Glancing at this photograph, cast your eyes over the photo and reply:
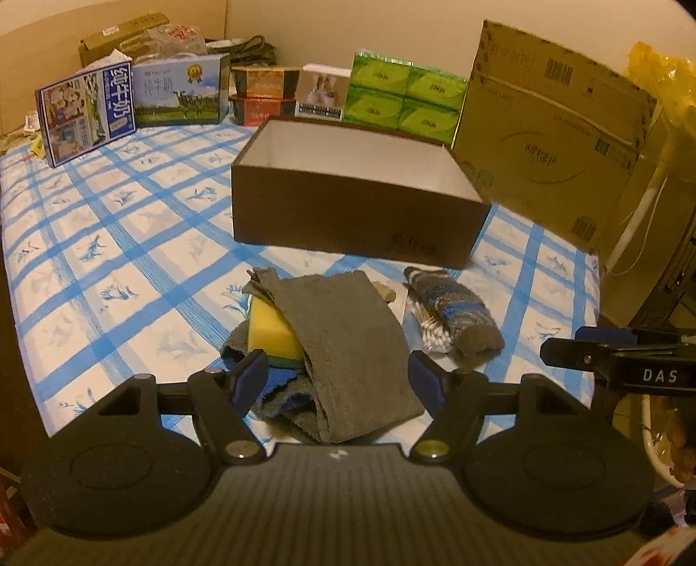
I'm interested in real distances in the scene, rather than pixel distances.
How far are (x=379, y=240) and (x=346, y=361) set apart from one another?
0.220 m

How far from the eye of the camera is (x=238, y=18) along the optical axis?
134.9cm

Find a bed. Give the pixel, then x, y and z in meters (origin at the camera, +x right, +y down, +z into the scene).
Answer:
[109, 270], at (-0.309, -0.007, 0.358)

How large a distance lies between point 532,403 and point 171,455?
0.089 meters

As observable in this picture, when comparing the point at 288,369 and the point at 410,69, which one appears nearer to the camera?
the point at 288,369

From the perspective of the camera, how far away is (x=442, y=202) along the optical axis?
1.279 feet

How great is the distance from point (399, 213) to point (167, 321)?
1.015 feet

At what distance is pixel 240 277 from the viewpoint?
0.391m

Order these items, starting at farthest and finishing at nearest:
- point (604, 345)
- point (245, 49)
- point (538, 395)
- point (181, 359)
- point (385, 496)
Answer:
point (245, 49)
point (181, 359)
point (604, 345)
point (538, 395)
point (385, 496)

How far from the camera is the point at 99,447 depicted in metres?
0.049

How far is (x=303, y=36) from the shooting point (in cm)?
123.4

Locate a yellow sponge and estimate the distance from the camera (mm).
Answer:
(270, 327), 251 mm

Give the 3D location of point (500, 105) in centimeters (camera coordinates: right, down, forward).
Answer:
(33.6, -35.5, 54.7)

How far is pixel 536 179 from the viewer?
57.9 cm

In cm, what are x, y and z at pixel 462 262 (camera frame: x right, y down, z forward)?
(18.4, -2.0, 45.8)

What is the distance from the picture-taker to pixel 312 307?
0.280 meters

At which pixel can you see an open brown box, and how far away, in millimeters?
(348, 218), 410 millimeters

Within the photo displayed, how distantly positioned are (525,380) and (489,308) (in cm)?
36.1

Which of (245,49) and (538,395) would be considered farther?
(245,49)

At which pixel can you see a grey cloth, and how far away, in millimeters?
(353, 348), 266 millimeters

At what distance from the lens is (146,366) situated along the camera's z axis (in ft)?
0.914
